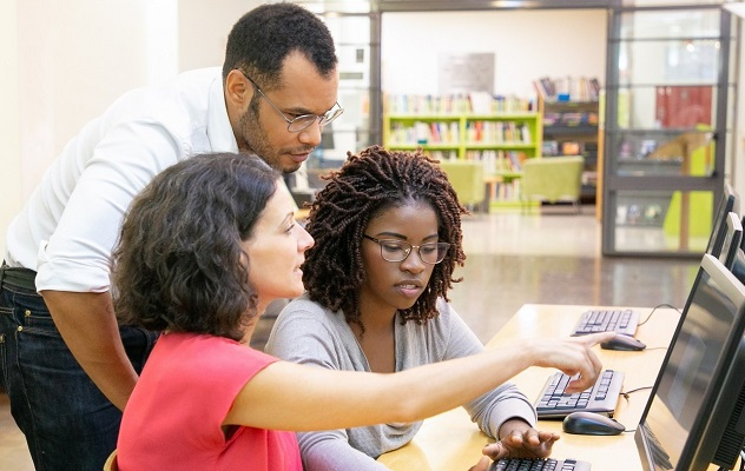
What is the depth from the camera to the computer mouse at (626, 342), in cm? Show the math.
Edges: (601, 344), (646, 346)
Physical span across the line of sight ≈ 12.7 cm
Span in the image = √((646 − 601)² + (346 − 344)²) = 45 px
Focal length ≈ 1060 px
Depth = focal length × physical span / span in the image = 1060 × 12.7 / 45 = 299.2 cm
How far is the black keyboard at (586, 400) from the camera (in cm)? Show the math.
Edges: (538, 396), (620, 393)
Physical span across the line of sight ≈ 18.1 cm
Span in the image = √((620 − 538)² + (396 − 393)²) = 82 px
Depth = focal length × physical span / span in the image = 1060 × 18.1 / 82 = 234.0 cm
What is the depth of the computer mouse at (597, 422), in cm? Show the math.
Edges: (562, 423), (624, 426)
Physical span across the line of sight ≈ 12.4 cm
Span in the image = √((624 − 562)² + (426 − 423)²) = 62 px
Depth = focal length × physical span / span in the image = 1060 × 12.4 / 62 = 212.0 cm
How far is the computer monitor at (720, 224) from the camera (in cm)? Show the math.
Edges: (732, 187), (712, 255)
Physical span across the line of sight ≈ 16.5 cm
Span in the image = √((732 − 712)² + (255 − 187)²) = 71 px
Depth = focal length × physical span / span in the image = 1060 × 16.5 / 71 = 246.3 cm
